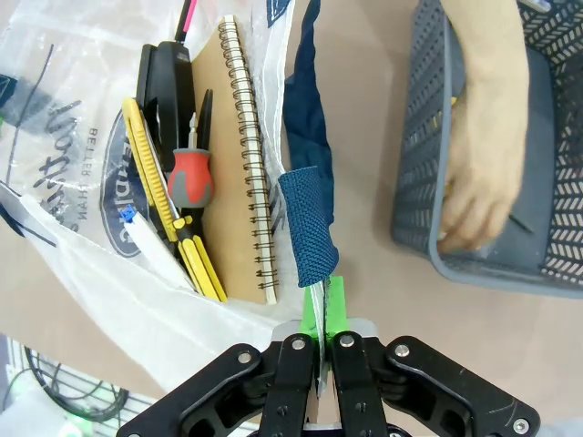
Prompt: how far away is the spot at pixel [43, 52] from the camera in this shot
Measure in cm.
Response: 32.5 cm

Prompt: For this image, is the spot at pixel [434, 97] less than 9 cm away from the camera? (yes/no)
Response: no

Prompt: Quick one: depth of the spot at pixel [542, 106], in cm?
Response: 32.0 cm

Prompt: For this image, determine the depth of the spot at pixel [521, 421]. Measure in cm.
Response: 5.8 cm

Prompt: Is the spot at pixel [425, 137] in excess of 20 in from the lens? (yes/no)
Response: no

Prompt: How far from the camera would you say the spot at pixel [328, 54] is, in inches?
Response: 12.7 in

